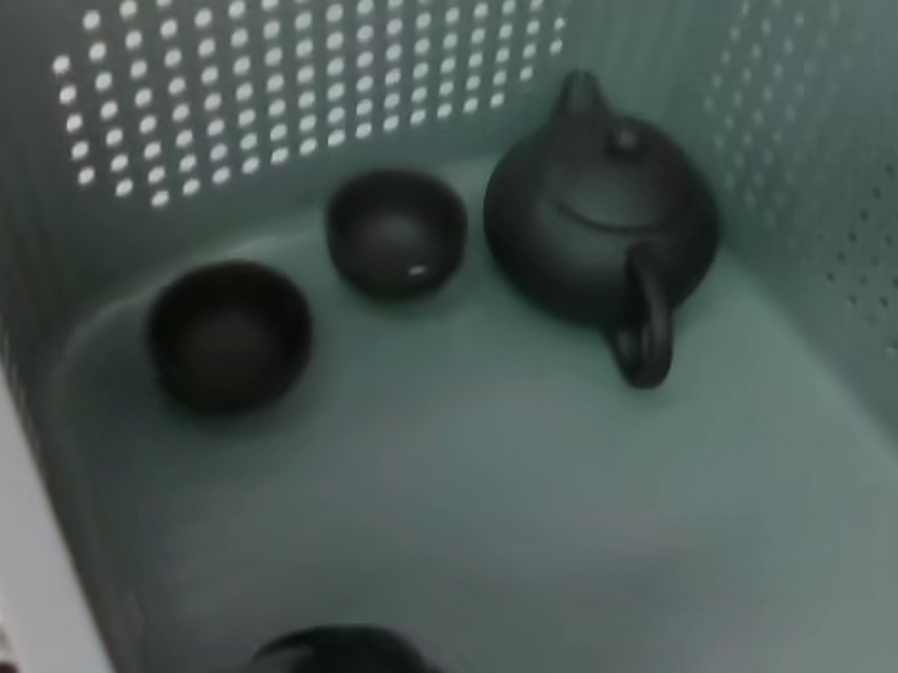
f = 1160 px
Prompt: What should the robot do to move the dark clay teapot at pixel 601,215 to where the storage bin at pixel 895,474 is? Give the distances along the camera's left/right, up/down and forward/back. No need to be exact.
Response: 10 centimeters to the right, 9 centimeters down, 1 centimeter forward.

Prompt: With fingers that open to 4 centimeters, is the dark clay teapot too wide for the gripper to close around it?
Response: Yes.

